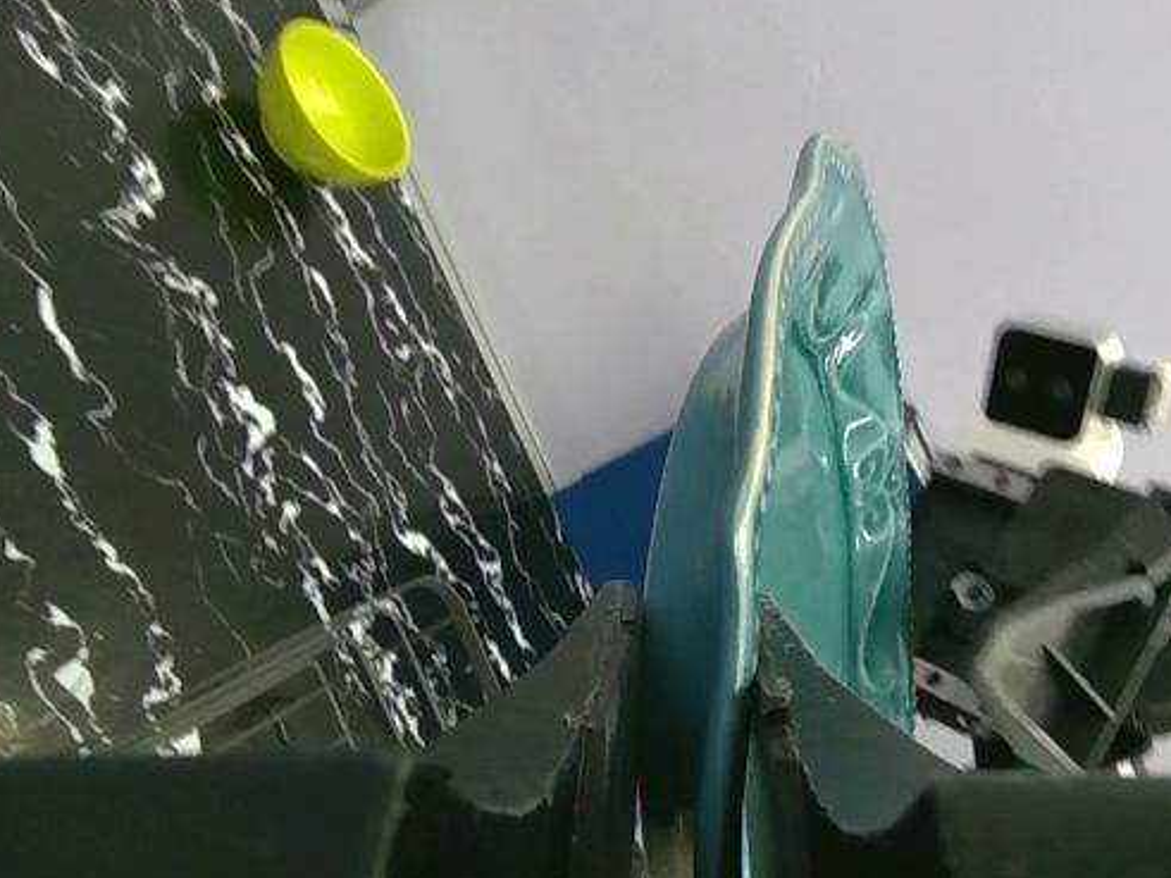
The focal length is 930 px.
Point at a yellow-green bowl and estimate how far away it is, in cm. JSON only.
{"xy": [332, 118], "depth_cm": 66.6}
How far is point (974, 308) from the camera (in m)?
0.749
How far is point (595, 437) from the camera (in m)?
0.873
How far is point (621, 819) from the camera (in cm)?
10.3
